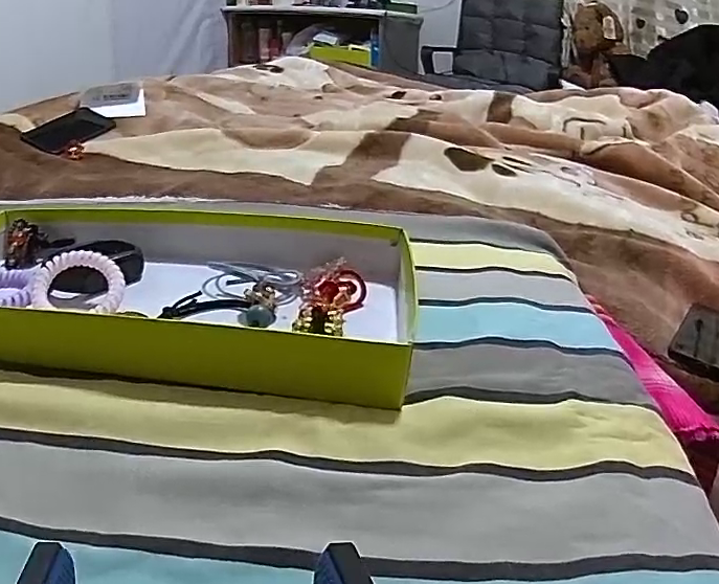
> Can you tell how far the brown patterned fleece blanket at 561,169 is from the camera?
Around 1019 mm
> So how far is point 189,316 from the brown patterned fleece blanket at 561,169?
Around 834 mm
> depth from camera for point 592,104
Around 1410 mm
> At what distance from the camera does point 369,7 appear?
Around 2554 mm
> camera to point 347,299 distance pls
Around 360 mm
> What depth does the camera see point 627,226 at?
Around 781 mm
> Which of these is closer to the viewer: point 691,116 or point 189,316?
Point 189,316
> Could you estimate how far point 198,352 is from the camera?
Around 275 mm
